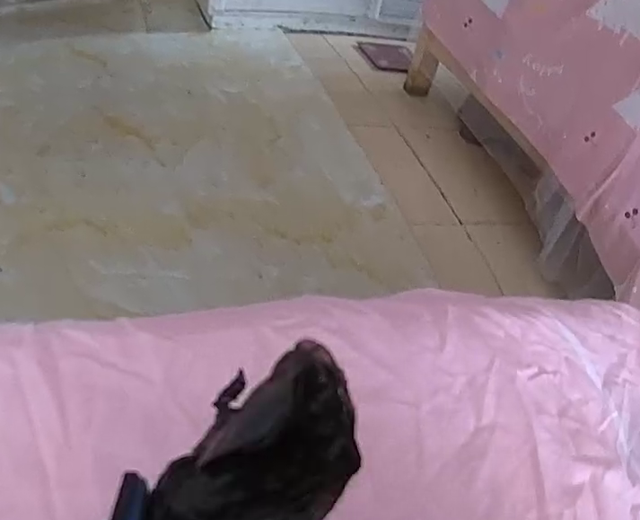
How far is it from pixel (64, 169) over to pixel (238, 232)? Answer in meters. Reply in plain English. Approximately 0.55 metres.
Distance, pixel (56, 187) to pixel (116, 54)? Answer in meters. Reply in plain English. It's about 0.86 metres.
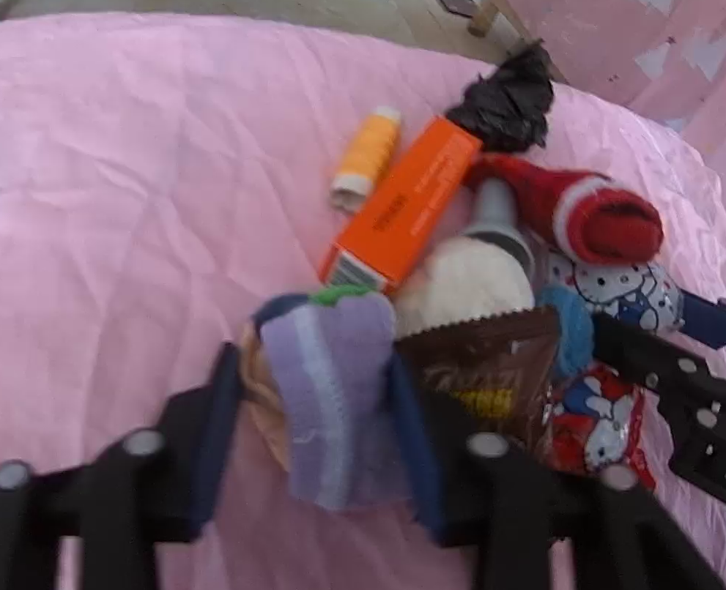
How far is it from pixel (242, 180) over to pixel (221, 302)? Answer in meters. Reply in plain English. Approximately 0.05 metres.
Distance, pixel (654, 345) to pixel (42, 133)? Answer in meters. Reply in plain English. It's about 0.25 metres.
